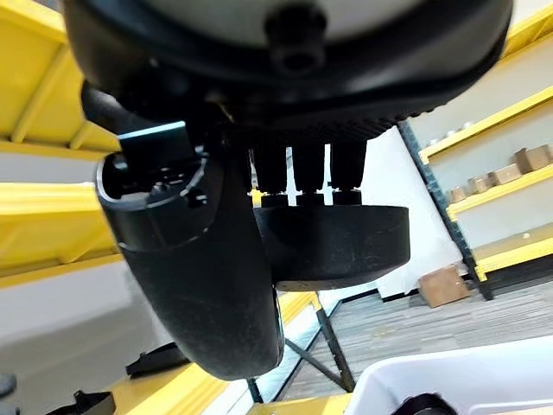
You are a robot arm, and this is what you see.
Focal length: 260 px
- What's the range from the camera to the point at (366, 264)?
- 90 mm.
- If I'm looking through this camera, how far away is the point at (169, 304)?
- 72 mm.
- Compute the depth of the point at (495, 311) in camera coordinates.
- 1307 mm.
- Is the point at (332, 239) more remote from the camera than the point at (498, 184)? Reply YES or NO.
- NO.
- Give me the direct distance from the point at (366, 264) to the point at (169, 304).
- 64 mm.
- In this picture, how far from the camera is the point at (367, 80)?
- 51 mm.
